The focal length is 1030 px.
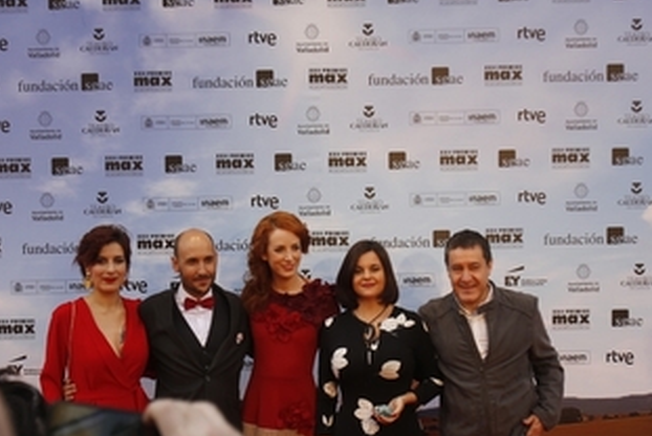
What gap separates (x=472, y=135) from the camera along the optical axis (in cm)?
463

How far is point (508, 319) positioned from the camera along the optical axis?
13.4 ft

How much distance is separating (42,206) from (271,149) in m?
1.06

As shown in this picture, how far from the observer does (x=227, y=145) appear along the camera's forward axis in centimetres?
462

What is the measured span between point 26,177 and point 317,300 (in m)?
1.45

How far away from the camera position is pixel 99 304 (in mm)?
4295

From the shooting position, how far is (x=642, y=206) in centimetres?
464

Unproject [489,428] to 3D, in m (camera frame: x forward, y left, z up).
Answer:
(3.98, -0.63, -0.82)

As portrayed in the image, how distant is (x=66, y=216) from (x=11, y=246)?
0.28 metres

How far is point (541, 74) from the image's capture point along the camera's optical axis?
4.65 m

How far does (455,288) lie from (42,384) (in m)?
1.75

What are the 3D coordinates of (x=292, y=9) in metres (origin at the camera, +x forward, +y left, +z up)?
(4.64, 0.15, 0.93)

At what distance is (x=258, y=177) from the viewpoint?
4.62 meters

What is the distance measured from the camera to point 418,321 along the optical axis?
13.7 ft

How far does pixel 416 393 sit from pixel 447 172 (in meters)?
1.08

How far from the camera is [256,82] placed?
15.2 feet

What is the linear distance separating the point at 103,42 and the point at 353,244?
4.71 ft

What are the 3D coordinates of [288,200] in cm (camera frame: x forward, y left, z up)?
(463, 17, 8)
